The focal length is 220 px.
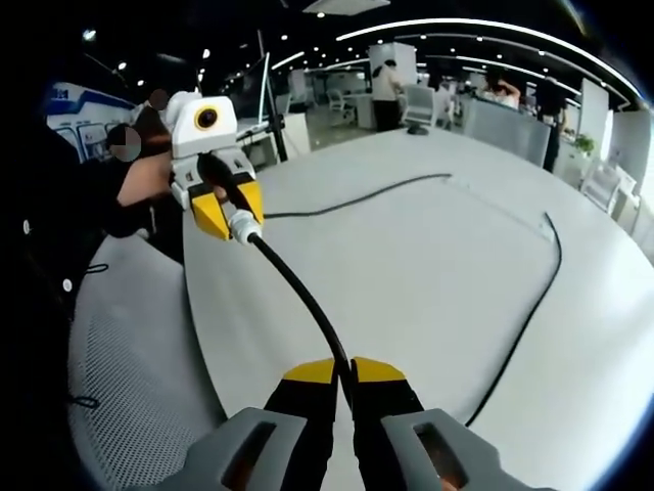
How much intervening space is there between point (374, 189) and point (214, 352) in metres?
0.420

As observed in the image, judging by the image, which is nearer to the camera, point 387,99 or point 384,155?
point 384,155

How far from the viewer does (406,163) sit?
0.547 m

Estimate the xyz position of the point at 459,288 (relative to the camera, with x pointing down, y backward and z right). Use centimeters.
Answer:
(4.4, -24.8, 16.0)

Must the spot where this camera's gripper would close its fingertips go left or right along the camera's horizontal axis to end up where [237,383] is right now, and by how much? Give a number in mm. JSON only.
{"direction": "left", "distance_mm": 115}

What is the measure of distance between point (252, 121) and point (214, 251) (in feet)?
1.612

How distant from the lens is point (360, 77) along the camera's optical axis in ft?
13.031

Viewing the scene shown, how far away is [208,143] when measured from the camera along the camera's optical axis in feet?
0.598

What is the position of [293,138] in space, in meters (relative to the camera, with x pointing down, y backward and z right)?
(-1.094, -1.803, -0.397)

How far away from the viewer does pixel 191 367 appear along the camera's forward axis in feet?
0.690

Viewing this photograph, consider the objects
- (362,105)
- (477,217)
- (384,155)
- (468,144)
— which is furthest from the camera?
(362,105)

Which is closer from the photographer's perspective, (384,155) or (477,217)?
(477,217)

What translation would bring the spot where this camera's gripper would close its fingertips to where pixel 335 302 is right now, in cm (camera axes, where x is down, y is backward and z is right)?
(-0.4, -13.7, -0.5)

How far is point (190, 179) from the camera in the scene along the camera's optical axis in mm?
160

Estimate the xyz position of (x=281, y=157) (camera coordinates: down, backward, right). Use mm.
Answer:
(-383, -768, -213)

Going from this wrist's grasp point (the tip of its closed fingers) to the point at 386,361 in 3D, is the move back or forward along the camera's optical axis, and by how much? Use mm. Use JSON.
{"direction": "forward", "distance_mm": 75}

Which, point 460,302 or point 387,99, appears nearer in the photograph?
point 460,302

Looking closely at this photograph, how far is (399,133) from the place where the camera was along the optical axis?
2.652 ft

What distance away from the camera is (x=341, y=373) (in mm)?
106

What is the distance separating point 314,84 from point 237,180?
578.1 centimetres

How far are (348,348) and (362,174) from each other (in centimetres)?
42.7

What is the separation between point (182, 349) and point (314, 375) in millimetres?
258

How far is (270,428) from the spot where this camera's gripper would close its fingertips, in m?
0.081

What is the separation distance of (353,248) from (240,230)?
0.208m

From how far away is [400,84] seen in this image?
95.93 inches

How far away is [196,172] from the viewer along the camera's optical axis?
16.8 centimetres

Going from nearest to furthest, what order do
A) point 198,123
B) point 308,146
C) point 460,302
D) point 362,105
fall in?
1. point 198,123
2. point 460,302
3. point 308,146
4. point 362,105
